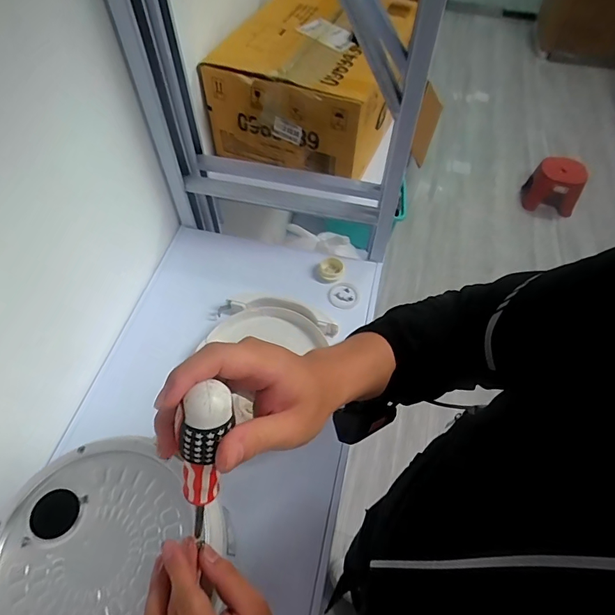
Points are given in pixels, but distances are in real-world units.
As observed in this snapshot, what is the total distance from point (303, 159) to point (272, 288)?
1.000 ft

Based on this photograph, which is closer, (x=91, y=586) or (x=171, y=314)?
(x=91, y=586)

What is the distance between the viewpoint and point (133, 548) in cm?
36.9

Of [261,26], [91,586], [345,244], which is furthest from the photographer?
[345,244]

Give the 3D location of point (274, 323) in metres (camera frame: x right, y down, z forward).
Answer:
(-0.055, 0.026, 0.707)

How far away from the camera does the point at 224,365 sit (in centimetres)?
25.2

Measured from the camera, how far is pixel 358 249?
1.644 metres

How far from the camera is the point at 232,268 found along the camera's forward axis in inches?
29.78

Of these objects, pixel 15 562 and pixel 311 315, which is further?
pixel 311 315

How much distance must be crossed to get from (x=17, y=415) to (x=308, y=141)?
0.671 metres

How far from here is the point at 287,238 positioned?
1669 mm

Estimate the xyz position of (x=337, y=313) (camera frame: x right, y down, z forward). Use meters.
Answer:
(0.052, 0.010, 0.728)

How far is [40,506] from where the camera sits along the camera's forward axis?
0.385 m

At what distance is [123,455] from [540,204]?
2524mm

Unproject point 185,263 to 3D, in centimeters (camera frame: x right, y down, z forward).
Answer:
(-21.3, -7.8, 73.9)

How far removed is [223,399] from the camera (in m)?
0.242

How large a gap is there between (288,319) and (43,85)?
452mm

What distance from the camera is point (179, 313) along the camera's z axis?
0.707m

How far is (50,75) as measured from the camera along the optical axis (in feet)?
1.656

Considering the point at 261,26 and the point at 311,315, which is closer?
the point at 311,315

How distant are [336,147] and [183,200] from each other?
1.021 feet

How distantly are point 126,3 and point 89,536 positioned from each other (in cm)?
60.4

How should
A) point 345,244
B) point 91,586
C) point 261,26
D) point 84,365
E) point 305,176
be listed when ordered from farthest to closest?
point 345,244
point 261,26
point 305,176
point 84,365
point 91,586
